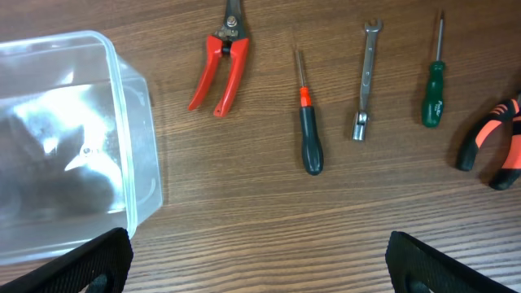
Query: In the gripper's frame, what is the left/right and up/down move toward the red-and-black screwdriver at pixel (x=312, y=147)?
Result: It's 5.8 cm to the right and 5.0 cm down in the gripper's frame.
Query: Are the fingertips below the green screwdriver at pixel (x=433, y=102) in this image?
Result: Yes.
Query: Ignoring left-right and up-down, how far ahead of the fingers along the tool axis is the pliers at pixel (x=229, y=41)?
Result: The pliers at pixel (x=229, y=41): 26.8 cm.
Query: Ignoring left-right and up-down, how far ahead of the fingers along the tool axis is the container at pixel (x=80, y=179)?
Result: The container at pixel (x=80, y=179): 20.6 cm.
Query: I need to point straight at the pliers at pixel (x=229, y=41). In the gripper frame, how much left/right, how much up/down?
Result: In the gripper's frame, pointing the fingers straight at the pliers at pixel (x=229, y=41) calls for a shift of 3.7 cm to the left and 5.3 cm up.
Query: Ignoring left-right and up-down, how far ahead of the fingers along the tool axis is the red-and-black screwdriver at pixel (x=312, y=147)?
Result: The red-and-black screwdriver at pixel (x=312, y=147): 19.0 cm.
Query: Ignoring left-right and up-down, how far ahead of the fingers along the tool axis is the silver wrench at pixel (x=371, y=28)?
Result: The silver wrench at pixel (x=371, y=28): 26.7 cm.
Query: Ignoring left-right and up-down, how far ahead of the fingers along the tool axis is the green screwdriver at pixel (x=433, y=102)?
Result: The green screwdriver at pixel (x=433, y=102): 20.6 cm.
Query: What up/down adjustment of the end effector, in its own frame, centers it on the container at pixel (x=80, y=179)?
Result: The TCP, moving up or down in the gripper's frame to center on the container at pixel (x=80, y=179), needs to go 10.3 cm down.
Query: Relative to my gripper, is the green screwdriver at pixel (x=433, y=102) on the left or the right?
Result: Right!
